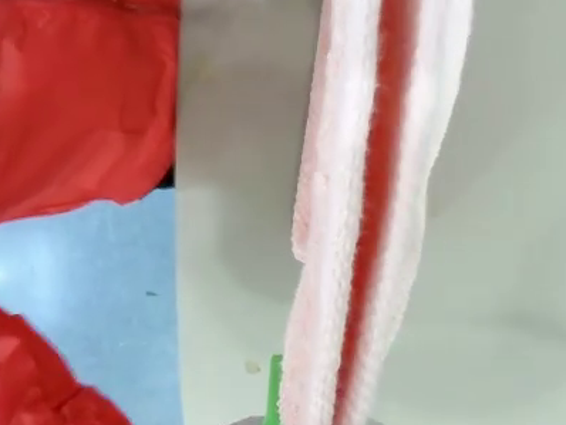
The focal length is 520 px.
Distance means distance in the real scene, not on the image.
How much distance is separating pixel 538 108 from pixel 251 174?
0.30m

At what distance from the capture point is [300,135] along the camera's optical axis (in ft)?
1.70

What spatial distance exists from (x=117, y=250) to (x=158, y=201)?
278 mm

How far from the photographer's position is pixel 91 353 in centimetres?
195.7

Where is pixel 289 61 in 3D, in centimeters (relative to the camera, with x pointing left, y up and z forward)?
(-0.6, 15.2, 50.7)

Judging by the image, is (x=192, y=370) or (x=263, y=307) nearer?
(x=263, y=307)

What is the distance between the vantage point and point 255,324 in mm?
581

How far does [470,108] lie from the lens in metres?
0.45

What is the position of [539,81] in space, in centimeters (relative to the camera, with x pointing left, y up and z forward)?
(-23.1, 12.3, 42.0)

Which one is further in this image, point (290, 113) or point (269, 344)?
point (269, 344)

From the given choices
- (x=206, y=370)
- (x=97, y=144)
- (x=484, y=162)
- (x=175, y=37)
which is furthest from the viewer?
(x=206, y=370)

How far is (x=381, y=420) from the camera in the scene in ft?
1.78

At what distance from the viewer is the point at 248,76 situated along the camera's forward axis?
52.7 centimetres

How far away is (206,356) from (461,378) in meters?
0.31

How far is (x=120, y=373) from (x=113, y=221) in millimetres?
624

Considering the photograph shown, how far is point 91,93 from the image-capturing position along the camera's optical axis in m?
0.46

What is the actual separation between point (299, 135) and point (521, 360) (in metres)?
0.32

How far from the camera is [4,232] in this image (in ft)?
6.68

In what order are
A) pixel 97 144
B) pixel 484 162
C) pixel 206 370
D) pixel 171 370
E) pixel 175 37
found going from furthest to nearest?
1. pixel 171 370
2. pixel 206 370
3. pixel 175 37
4. pixel 97 144
5. pixel 484 162

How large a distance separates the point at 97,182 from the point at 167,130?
102mm

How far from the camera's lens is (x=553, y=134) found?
0.42 meters

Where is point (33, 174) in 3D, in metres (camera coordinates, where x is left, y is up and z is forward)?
(0.233, 0.038, 0.444)

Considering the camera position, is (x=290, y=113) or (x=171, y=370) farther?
(x=171, y=370)
